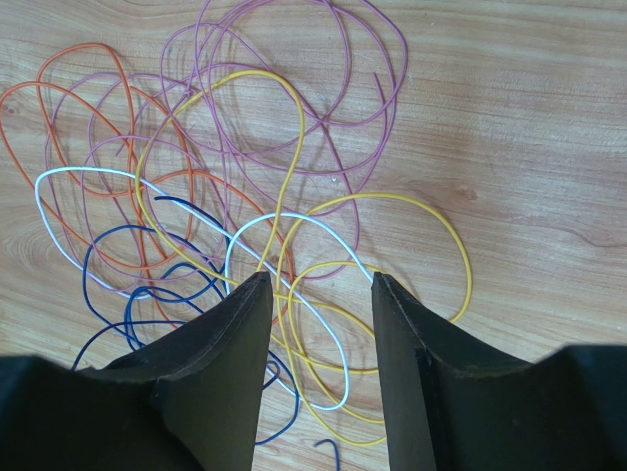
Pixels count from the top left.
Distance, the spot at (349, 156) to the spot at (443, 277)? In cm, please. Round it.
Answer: Around 8 cm.
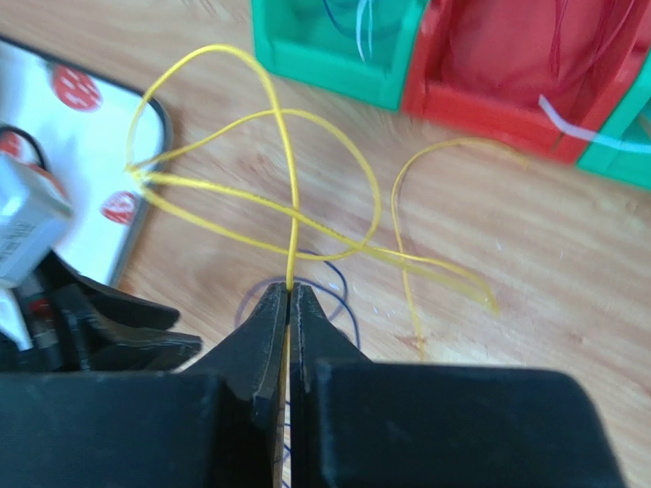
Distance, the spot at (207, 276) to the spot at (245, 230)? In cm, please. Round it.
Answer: Around 5 cm.
